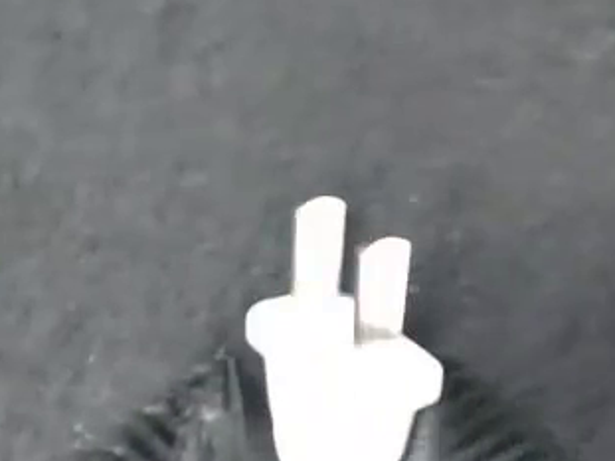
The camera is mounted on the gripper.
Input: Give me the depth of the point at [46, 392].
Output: The point at [46, 392] lies at roughly 11.8 cm from the camera.
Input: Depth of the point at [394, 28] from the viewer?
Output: The distance from the camera to the point at [394, 28] is 10.1 cm.
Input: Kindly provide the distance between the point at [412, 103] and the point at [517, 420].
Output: A straight line from the point at [412, 103] to the point at [517, 420] would be 4.0 cm long.
